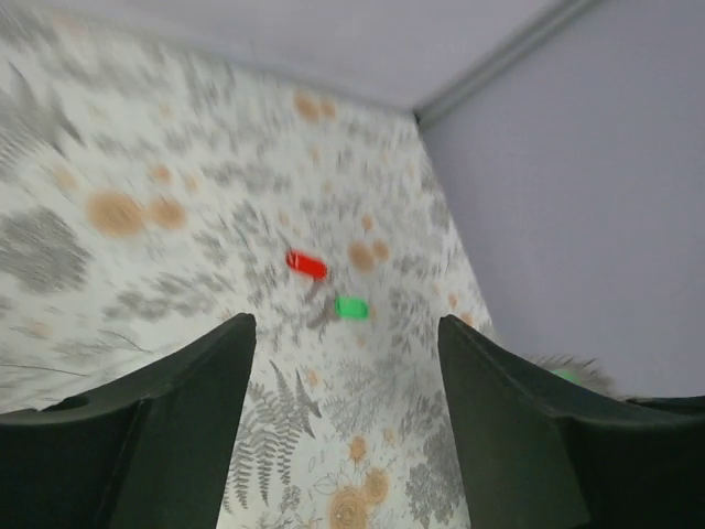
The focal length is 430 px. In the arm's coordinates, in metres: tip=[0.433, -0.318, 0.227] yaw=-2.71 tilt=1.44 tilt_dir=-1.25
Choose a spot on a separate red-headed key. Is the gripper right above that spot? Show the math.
Separate red-headed key: pixel (306, 265)
Spot straight below the gripper: (133, 415)
Error right in the image ≈ 0.128 m
Error up in the image ≈ 0.166 m
Image right, in the arm's axes = (cos(yaw), sin(yaw)) = (cos(-2.71), sin(-2.71)) = (-0.908, -0.418)
Image up, in the arm's axes = (-sin(yaw), cos(yaw)) = (0.418, -0.908)
Move = error right · image right + error up · image up = 0.128 · (-0.908, -0.418) + 0.166 · (0.418, -0.908) = (-0.047, -0.204) m
Goal = tip + move = (0.433, -0.318) + (-0.047, -0.204) = (0.386, -0.522) m
Length of the move = √((-0.047)² + (-0.204)²) = 0.209 m
Lined up (within 0.02 m)? 0.209 ≥ 0.02, so no
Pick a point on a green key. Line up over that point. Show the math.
Green key: pixel (348, 308)
Spot straight below the gripper: (133, 415)
Error right in the image ≈ 0.188 m
Error up in the image ≈ 0.137 m
Image right, in the arm's axes = (cos(yaw), sin(yaw)) = (cos(-2.71), sin(-2.71)) = (-0.908, -0.418)
Image up, in the arm's axes = (-sin(yaw), cos(yaw)) = (0.418, -0.908)
Move = error right · image right + error up · image up = 0.188 · (-0.908, -0.418) + 0.137 · (0.418, -0.908) = (-0.113, -0.203) m
Goal = tip + move = (0.433, -0.318) + (-0.113, -0.203) = (0.320, -0.521) m
Length of the move = √((-0.113)² + (-0.203)²) = 0.232 m
Lined up before the move (within 0.02 m)? 0.232 ≥ 0.02, so no
